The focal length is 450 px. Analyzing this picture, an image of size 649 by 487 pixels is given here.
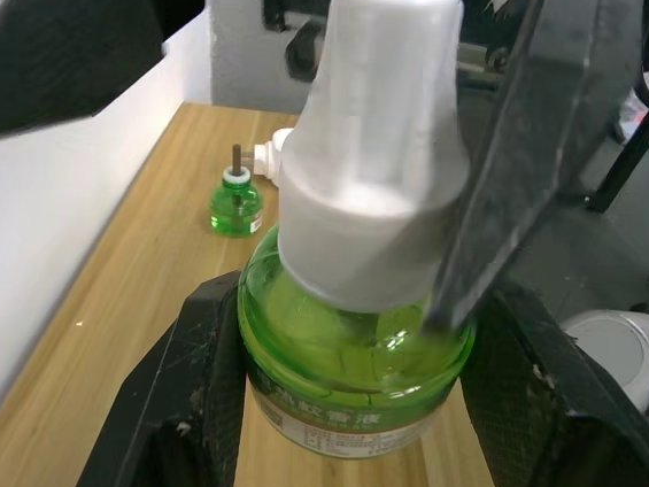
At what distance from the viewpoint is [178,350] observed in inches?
2.54

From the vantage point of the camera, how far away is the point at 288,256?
2.52 inches

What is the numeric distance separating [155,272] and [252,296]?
0.289 m

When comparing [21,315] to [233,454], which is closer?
[233,454]

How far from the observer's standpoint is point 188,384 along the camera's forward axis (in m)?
0.060

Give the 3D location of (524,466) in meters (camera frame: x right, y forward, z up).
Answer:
(0.028, 0.064, -0.032)

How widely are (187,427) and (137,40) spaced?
0.065 meters

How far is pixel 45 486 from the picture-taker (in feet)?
0.731

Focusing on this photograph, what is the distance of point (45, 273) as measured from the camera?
11.56 inches

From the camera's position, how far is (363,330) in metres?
0.066

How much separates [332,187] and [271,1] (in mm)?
74

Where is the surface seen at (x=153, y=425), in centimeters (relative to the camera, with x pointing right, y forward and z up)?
(-2.2, 5.6, -2.3)

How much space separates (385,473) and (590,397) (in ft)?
0.731

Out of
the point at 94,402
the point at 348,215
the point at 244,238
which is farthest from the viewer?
the point at 244,238

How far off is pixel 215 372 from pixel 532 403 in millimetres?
44

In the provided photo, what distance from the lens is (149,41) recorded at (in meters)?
0.083

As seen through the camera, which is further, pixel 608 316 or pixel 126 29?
pixel 608 316

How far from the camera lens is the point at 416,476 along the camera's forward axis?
0.254 m

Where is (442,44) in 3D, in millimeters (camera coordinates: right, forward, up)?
(13, 49, 22)

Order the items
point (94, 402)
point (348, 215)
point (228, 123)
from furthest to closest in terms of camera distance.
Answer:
point (228, 123)
point (94, 402)
point (348, 215)

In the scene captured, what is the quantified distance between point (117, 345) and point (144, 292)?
0.047m

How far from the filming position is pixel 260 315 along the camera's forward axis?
0.234ft

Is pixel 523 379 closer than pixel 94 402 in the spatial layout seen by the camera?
Yes
